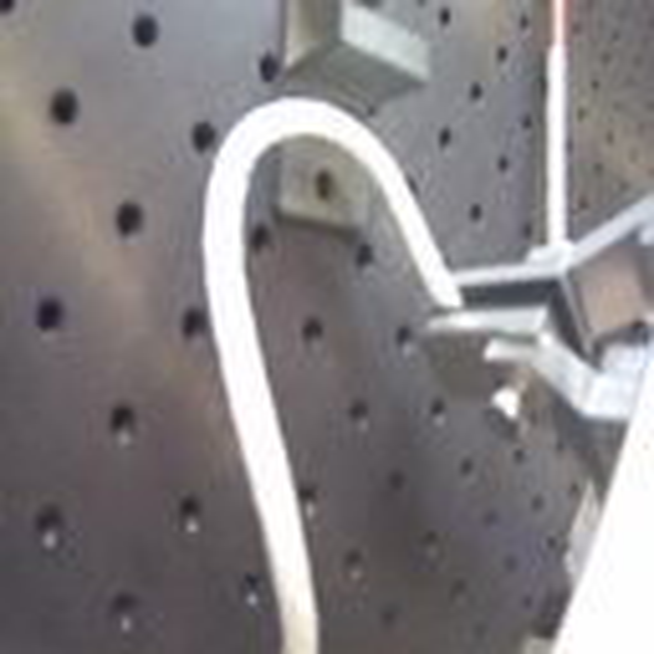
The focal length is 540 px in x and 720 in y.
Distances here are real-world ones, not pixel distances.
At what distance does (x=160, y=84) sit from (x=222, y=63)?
0.055 ft

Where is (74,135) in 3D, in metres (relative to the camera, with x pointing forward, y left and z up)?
(0.102, 0.055, 0.031)

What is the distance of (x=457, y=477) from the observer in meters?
0.178

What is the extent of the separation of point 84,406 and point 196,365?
1.07 inches

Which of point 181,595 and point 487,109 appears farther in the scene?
point 487,109

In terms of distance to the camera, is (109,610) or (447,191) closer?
(109,610)

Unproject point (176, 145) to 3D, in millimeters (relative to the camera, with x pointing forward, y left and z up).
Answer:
(117, 36, 32)

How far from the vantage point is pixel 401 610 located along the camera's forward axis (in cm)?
16.4

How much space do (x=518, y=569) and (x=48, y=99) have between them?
206mm

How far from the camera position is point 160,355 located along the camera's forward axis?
0.116m

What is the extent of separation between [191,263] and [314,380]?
0.041 m

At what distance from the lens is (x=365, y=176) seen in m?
0.146

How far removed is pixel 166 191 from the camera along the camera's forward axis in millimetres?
116

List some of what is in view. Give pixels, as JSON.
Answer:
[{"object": "cable", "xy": [227, 196]}]

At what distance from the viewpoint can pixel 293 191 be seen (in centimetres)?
13.2

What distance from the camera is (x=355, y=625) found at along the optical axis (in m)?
0.152

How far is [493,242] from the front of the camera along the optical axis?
188 millimetres
